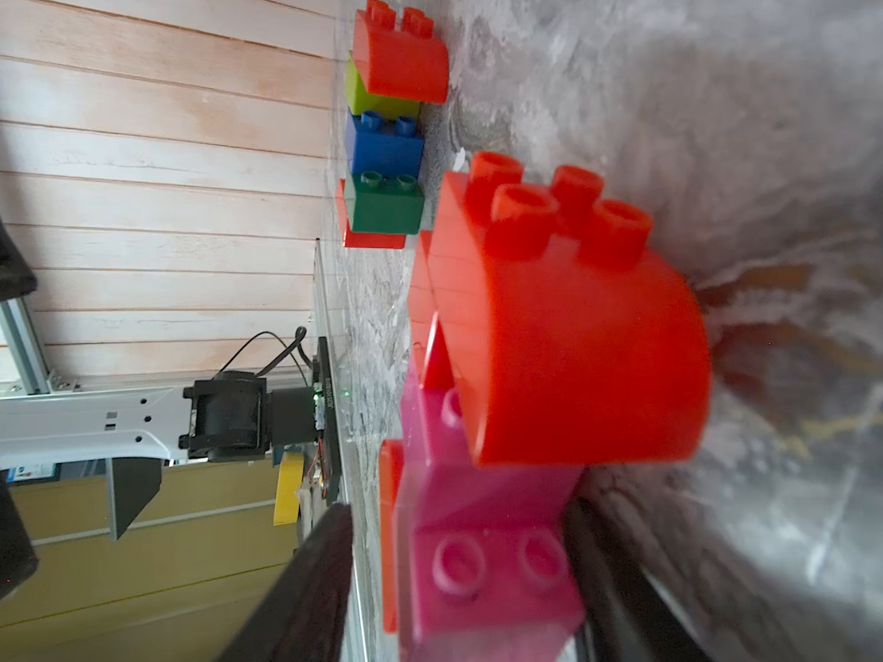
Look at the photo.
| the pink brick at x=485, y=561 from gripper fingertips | 0.023 metres |
